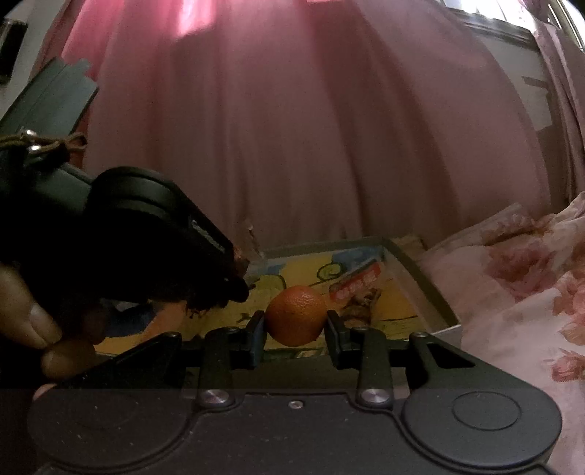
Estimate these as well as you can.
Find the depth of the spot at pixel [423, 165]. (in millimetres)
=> Roughly 387 millimetres.
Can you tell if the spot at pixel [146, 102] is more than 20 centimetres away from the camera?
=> Yes.
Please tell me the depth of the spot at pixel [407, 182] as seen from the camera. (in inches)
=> Roughly 16.9 inches.
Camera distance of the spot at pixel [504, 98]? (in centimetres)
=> Roughly 21.9 centimetres.
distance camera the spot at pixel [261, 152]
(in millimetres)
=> Roughly 451 millimetres.
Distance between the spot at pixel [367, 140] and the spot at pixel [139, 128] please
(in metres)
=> Roughly 0.436 metres.
